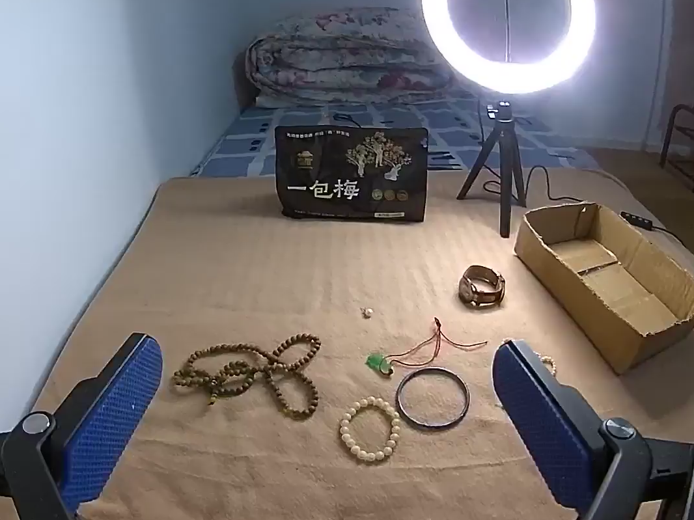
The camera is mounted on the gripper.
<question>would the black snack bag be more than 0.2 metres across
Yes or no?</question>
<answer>No</answer>
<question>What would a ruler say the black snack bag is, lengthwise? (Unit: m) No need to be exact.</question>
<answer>0.24 metres</answer>
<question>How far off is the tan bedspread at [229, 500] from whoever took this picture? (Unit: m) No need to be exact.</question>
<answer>0.27 metres</answer>
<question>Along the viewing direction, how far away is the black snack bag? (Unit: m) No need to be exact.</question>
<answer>0.62 metres</answer>
